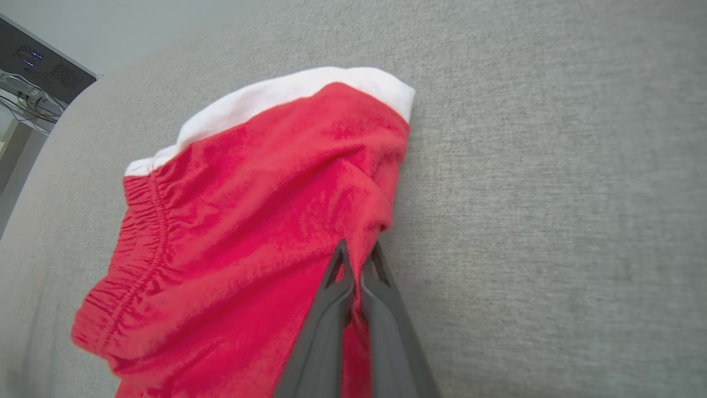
(1) How far is the red cloth at pixel (237, 221) from where the picture was taken?
Solution: roughly 14.3 cm
(2) How far away from the viewer does pixel (464, 165) sit?
Solution: roughly 11.9 cm
(3) Pixel (80, 357): how much farther than pixel (213, 296)?
Solution: roughly 6.0 cm
(4) I need to know: is pixel (299, 40) nearer the camera than pixel (113, 46) is? Reply YES or NO.
Solution: YES
(5) Checking: how far is pixel (464, 165) from the red cloth at pixel (237, 221)?
Solution: roughly 11.5 cm
(6) Estimate the camera's range to pixel (525, 53).
Solution: roughly 12.6 cm
